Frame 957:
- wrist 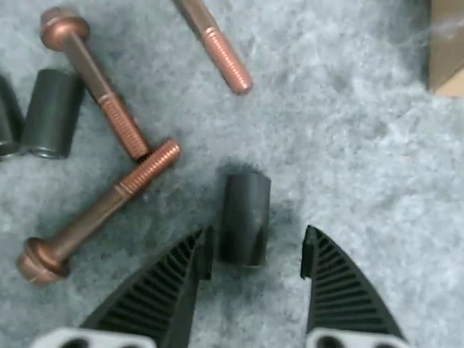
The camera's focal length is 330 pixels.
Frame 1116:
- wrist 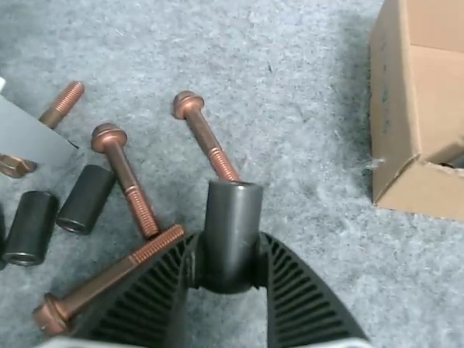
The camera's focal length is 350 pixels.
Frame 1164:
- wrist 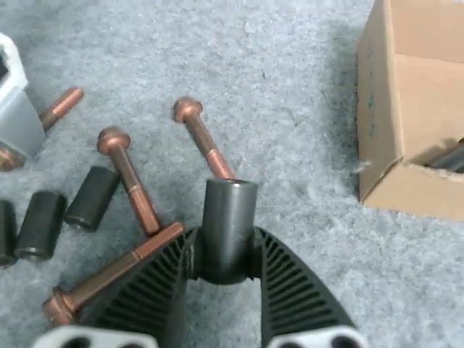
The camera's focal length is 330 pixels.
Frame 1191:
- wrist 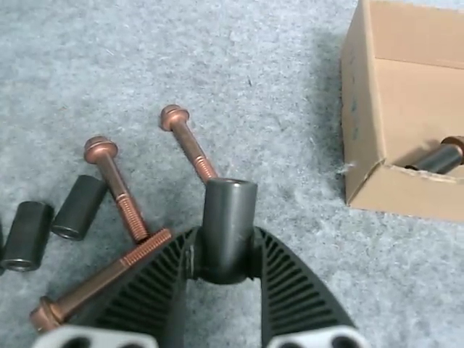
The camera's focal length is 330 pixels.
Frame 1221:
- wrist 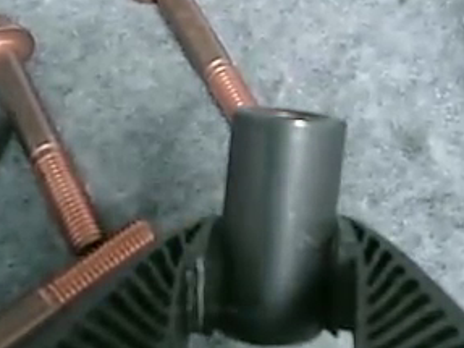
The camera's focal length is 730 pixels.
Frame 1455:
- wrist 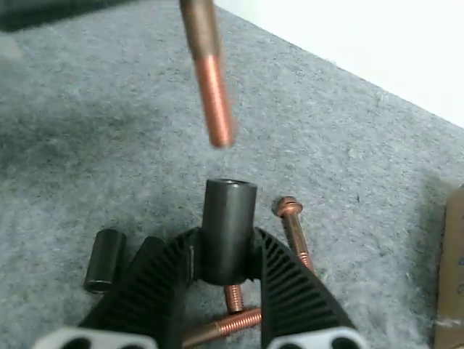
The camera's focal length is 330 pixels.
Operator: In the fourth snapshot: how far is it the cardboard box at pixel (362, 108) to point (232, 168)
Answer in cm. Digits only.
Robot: 9
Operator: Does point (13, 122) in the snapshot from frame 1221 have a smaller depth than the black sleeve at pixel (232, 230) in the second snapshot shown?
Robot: no
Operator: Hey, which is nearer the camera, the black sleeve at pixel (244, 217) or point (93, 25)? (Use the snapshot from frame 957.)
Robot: black sleeve at pixel (244, 217)
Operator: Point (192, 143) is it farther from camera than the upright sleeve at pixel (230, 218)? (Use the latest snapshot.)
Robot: yes
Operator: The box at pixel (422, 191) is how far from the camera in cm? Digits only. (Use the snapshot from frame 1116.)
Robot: 17
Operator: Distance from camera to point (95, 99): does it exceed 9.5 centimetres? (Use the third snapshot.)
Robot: yes
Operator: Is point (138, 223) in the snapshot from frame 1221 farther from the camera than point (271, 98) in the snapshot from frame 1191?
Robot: no
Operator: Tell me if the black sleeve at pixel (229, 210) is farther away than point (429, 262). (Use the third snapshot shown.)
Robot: no
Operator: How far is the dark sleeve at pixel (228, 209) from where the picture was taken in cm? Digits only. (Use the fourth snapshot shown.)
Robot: 12
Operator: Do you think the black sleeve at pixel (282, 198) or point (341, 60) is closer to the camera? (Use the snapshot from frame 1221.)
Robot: black sleeve at pixel (282, 198)
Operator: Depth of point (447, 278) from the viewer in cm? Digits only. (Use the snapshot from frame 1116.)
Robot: 18
